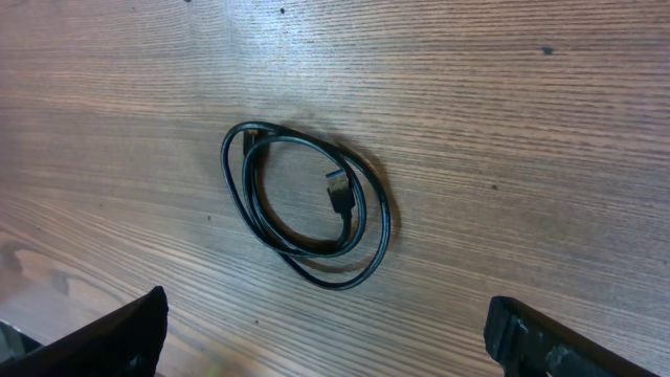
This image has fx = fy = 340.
**Question:** Of the spot at (558, 118) and the spot at (233, 58), which is a longer way from the camera? Use a full sentence.
**Answer:** Comparing the spot at (233, 58) and the spot at (558, 118), the more distant object is the spot at (233, 58).

**Question:** Checking: how far is the spot at (75, 54) from my camera right now? Answer in centimetres. Use a full sentence.
**Answer:** The distance between the lens and the spot at (75, 54) is 32.4 cm.

**Question:** How far from the camera would you say the spot at (410, 37) is? Answer in centimetres. Use a full sentence.
**Answer:** Seen from the camera, the spot at (410, 37) lies at a depth of 19.5 cm.

